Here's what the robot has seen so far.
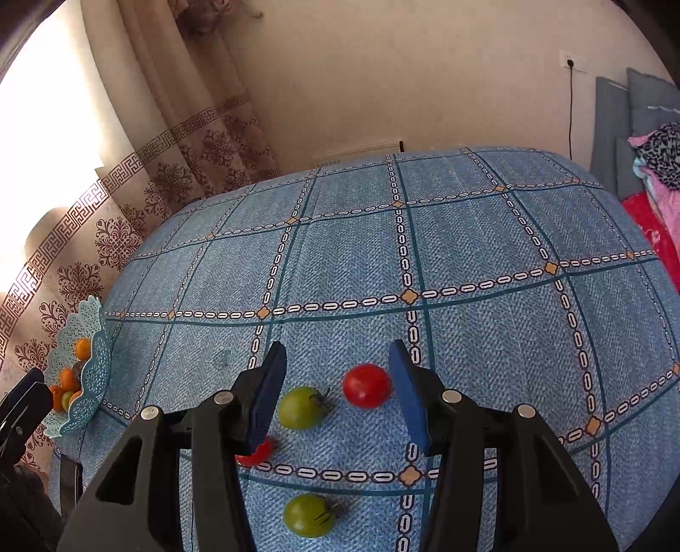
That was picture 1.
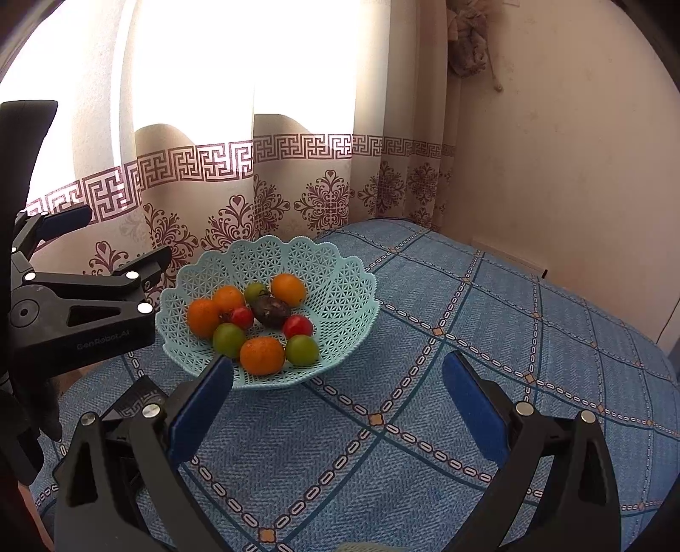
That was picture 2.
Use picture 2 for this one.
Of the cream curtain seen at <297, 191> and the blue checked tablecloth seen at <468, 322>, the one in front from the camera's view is the blue checked tablecloth.
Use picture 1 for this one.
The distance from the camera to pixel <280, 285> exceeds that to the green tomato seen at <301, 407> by 0.10 m.
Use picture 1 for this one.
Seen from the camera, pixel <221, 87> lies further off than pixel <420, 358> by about 0.60 m.
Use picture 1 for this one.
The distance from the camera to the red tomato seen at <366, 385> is 0.14 m.
